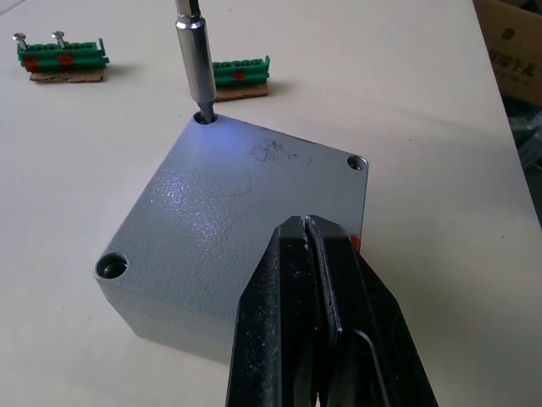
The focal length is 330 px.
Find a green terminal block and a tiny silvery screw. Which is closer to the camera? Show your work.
Green terminal block: at (232, 74), depth ≈ 21.7 cm
Tiny silvery screw: at (19, 37), depth ≈ 19.1 cm
Compare the depths: 19.1 < 21.7
Answer: tiny silvery screw
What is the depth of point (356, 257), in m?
0.074
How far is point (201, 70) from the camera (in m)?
0.115
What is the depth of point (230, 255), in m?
0.100
